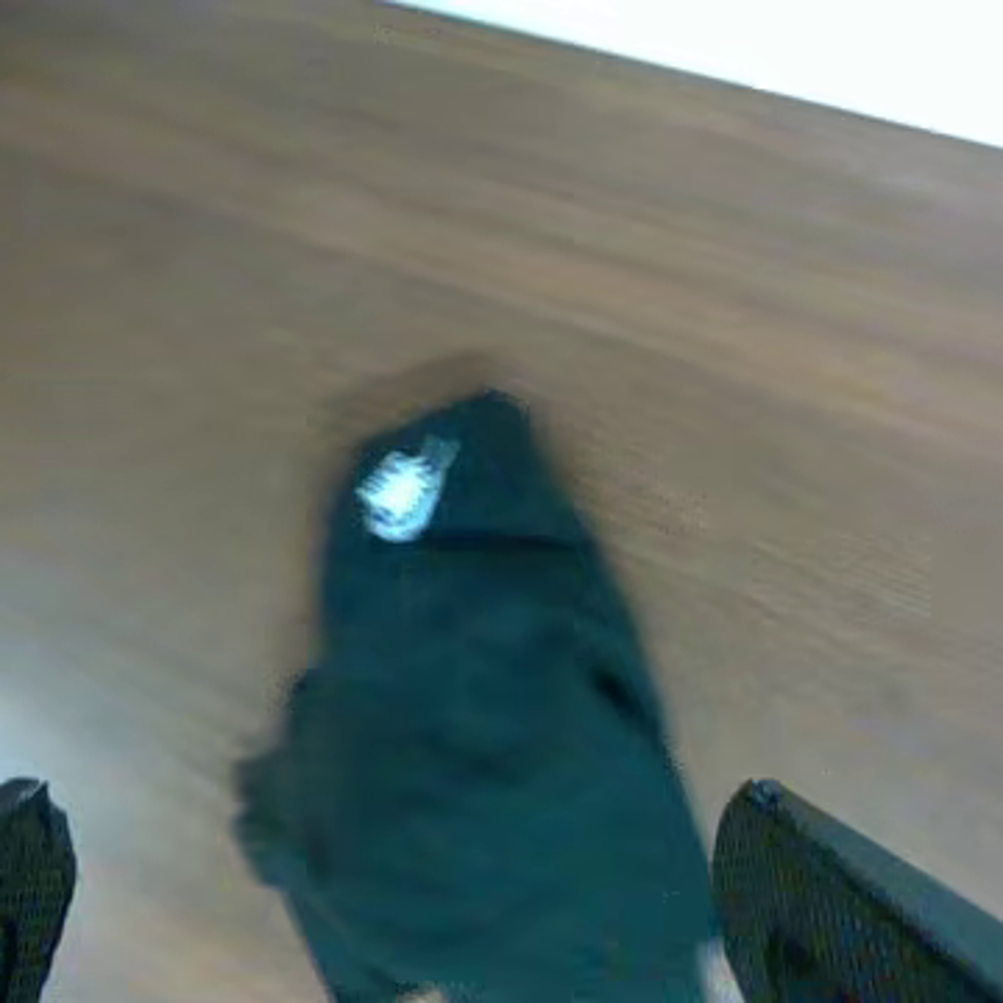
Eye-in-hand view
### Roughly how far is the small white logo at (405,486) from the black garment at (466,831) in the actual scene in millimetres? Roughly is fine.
139 mm

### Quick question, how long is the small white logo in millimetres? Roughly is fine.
46 mm

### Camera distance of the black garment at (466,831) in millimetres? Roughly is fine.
335 mm

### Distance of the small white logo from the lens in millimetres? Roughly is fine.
383 mm

